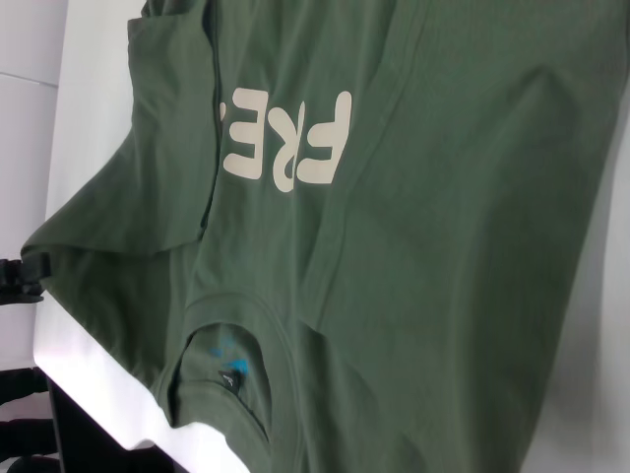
Prompt: Distance of point (x=274, y=232) from the lens? [centimetres] A rough figure will do. Number only.
Response: 35

Prompt: Is point (x=475, y=298) less than 33 centimetres away from where the picture was taken?
Response: yep

Prompt: Which is the more distant of point (x=209, y=125) and point (x=363, y=417)?
Response: point (x=209, y=125)

